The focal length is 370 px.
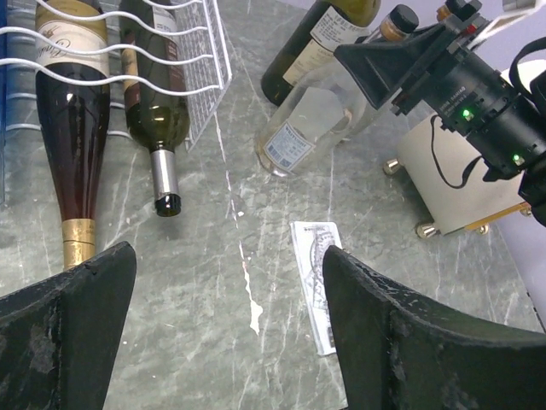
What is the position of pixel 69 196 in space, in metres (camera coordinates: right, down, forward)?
(-0.197, -0.009, 0.340)

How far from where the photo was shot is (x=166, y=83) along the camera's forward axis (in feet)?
1.325

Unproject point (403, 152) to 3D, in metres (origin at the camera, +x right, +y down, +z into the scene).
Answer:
(0.215, -0.087, 0.629)

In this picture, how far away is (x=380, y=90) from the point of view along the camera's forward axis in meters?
0.376

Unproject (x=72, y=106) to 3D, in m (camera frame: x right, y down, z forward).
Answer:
(-0.201, -0.099, 0.352)

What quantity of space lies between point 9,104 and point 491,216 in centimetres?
61.8

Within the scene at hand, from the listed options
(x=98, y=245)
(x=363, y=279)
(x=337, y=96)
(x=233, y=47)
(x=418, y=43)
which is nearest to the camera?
(x=363, y=279)

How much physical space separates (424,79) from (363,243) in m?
0.287

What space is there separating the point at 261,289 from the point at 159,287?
126mm

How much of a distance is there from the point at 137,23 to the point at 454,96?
35.2 centimetres

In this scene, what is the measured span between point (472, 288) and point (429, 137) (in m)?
0.287

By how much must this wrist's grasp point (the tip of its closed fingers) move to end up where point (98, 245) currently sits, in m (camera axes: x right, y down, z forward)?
(-0.167, 0.025, 0.229)

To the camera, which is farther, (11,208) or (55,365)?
(11,208)

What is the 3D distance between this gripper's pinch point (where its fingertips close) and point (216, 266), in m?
0.298

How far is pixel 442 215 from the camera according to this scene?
600 mm

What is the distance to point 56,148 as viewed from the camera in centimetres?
34.4

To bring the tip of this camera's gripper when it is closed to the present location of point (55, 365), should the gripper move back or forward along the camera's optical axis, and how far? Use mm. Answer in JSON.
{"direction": "back", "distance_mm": 66}

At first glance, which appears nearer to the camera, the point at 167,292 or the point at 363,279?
the point at 363,279

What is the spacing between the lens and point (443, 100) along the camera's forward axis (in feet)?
1.151

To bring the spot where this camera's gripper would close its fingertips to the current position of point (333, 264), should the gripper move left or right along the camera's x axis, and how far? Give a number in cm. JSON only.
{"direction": "right", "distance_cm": 4.0}

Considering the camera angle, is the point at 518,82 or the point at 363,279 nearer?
the point at 363,279

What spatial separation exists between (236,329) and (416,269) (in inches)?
13.21

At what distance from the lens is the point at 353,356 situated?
0.360 feet

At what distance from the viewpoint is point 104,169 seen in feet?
1.358

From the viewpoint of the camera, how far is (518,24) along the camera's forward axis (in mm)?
809

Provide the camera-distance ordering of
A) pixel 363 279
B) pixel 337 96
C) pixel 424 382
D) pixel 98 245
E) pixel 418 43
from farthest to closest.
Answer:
pixel 337 96 → pixel 98 245 → pixel 418 43 → pixel 363 279 → pixel 424 382

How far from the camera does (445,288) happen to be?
24.70 inches
